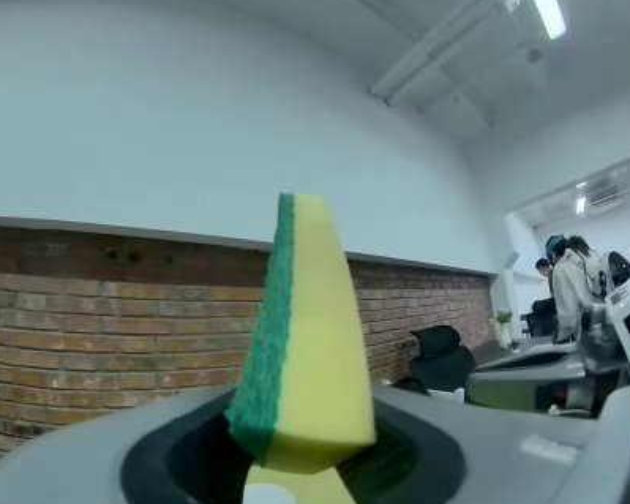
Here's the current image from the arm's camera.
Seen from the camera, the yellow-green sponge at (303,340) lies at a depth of 86 millimeters.
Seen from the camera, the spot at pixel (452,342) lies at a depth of 1233 millimeters.
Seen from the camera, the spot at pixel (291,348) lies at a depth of 83 millimeters.
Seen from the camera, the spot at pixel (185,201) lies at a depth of 678 millimeters.
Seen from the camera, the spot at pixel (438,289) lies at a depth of 1679 millimeters.
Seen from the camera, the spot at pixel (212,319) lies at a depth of 750 millimeters.
